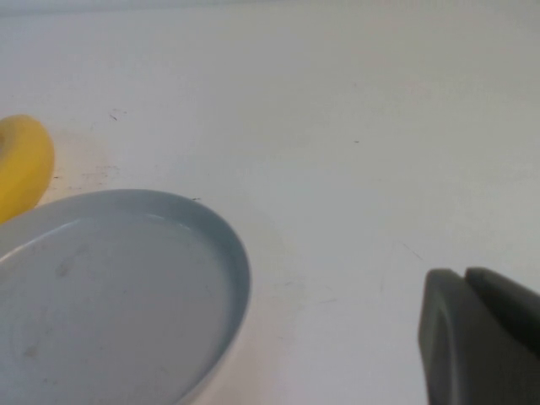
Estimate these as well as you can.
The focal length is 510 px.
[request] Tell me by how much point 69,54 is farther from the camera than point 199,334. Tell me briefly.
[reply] Something like 10.6 in.
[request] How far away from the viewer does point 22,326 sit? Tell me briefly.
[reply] It's about 10.6 in away.
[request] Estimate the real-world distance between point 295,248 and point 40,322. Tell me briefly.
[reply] Roughly 5.9 in.
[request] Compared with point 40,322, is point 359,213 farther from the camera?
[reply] yep
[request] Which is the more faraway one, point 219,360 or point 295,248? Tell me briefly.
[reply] The more distant is point 295,248.
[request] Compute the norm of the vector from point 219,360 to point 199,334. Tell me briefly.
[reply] They're about 1.0 in apart.
